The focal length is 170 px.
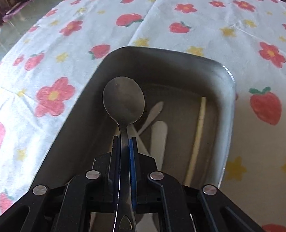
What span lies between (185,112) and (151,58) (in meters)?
0.065

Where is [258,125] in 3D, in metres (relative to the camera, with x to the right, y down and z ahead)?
(0.129, 0.013, 0.157)

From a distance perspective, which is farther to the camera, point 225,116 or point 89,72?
point 89,72

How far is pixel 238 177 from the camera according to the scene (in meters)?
0.137

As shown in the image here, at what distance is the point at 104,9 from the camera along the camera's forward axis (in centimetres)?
32.2

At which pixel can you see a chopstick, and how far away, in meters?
(198, 131), 0.161 meters

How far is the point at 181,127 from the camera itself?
0.167 meters

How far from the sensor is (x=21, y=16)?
458mm

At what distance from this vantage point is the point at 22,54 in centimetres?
28.9

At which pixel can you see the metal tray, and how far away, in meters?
[228, 90], 0.130 meters

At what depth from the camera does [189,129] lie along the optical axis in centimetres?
16.5

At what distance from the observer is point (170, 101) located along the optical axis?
0.182m

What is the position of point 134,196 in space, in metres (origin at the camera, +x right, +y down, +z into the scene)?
(-0.003, 0.038, 0.073)

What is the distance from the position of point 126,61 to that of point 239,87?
0.453 feet

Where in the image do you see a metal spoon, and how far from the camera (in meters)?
(124, 102), 0.151 meters

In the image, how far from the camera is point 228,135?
4.18 inches

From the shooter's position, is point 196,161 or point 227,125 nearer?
point 227,125

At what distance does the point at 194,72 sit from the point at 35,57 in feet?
0.963

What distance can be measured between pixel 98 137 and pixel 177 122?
0.083 meters
